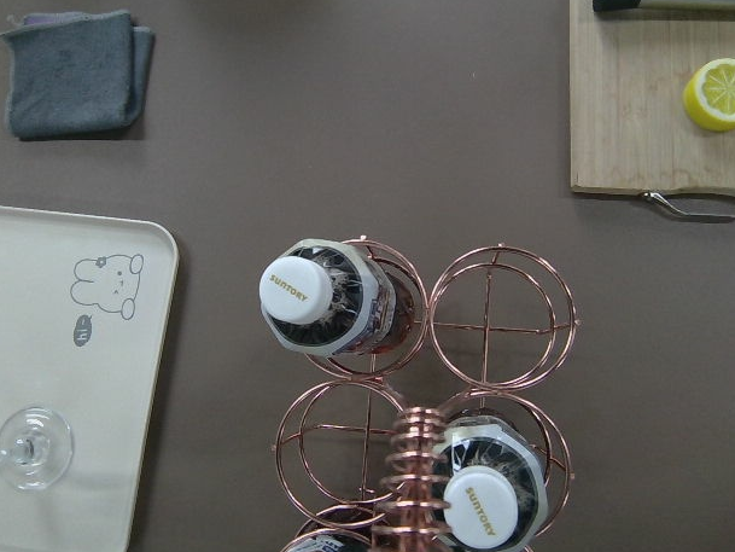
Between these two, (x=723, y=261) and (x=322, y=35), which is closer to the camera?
(x=723, y=261)

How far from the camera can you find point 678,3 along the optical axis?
50.4 centimetres

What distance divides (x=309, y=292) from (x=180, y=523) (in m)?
0.310

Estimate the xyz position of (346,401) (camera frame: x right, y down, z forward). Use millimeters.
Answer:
(-18, 109, 485)

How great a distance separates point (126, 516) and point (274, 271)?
323 mm

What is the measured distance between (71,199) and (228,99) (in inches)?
6.93

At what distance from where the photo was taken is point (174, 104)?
54.1 centimetres

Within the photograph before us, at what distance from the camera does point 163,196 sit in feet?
1.722

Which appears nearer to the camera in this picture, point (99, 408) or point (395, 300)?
point (395, 300)

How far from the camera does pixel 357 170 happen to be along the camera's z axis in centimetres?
52.2

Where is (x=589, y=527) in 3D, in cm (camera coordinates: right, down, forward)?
(18.2, 20.6, 46.0)

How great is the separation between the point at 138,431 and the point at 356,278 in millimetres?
303

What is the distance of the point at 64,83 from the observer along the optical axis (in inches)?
21.20

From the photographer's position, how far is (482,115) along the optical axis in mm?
526

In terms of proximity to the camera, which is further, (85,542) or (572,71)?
(572,71)

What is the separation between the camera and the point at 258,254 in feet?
1.678

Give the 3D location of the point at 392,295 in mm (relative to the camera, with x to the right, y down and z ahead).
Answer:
(16, 12, 345)

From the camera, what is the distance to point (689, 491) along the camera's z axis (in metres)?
0.461

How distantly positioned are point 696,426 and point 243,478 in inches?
15.13

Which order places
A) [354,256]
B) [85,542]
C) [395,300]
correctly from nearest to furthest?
[354,256] < [395,300] < [85,542]

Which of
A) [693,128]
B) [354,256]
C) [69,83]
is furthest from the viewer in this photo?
[69,83]

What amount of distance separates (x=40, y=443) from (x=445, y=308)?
1.223 ft

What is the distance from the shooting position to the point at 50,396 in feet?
1.625
